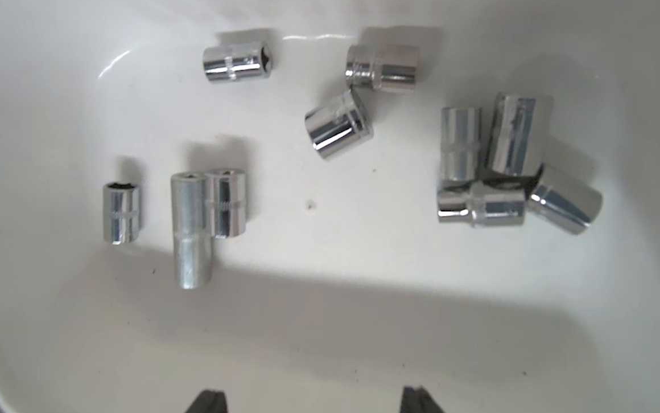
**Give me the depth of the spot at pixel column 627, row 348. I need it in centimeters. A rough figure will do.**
Approximately 14 cm.

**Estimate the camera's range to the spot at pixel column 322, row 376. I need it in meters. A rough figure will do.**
Close to 0.18 m.

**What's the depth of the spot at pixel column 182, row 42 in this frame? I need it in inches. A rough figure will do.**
6 in.

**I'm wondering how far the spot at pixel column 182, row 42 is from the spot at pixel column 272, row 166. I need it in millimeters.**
The distance is about 63 mm.

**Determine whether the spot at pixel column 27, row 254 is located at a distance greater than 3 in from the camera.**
Yes

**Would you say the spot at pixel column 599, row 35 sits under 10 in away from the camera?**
Yes

